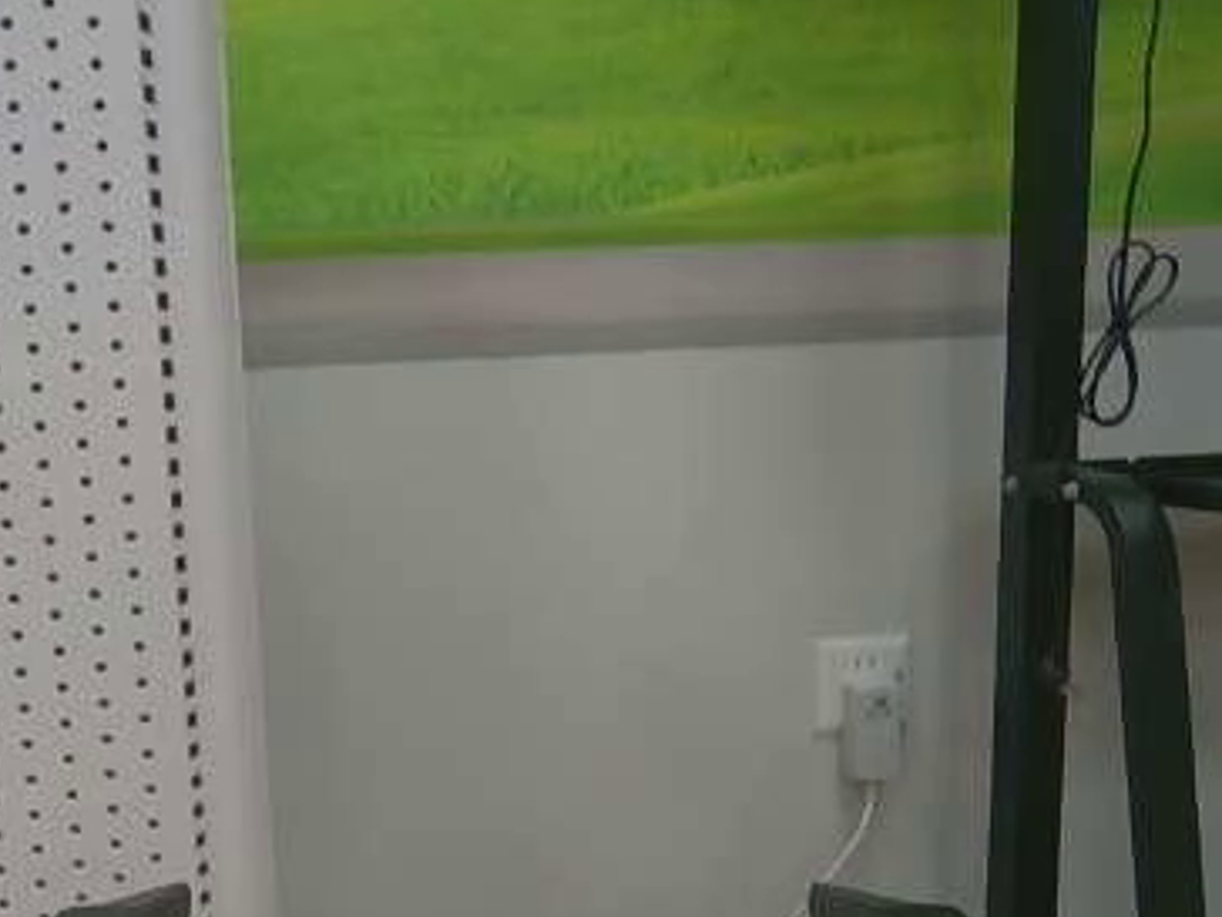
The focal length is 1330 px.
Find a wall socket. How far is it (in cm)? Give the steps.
Location: (874, 656)
Edges: (817, 681), (904, 681)
Size in pixels = 904 - 817 = 87 px
Real size ~ 7.9 cm
Distance = focal length * real size / size in pixels = 1330 * 7.9 / 87 = 120.8 cm
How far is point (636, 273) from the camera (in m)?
1.09
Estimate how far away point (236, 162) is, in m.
1.04
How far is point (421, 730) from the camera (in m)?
1.13
